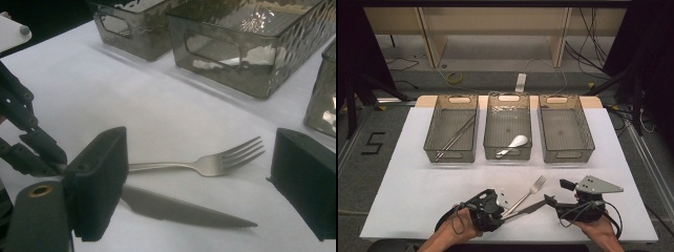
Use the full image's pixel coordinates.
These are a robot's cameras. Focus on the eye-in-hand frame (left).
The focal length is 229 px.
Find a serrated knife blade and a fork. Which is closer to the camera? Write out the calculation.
Serrated knife blade: pixel (188, 209), depth ≈ 18.6 cm
Fork: pixel (204, 163), depth ≈ 21.4 cm
Compare the depths: 18.6 < 21.4
Answer: serrated knife blade
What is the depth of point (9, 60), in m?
0.433
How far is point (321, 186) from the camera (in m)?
0.072
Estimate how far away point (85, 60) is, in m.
0.394
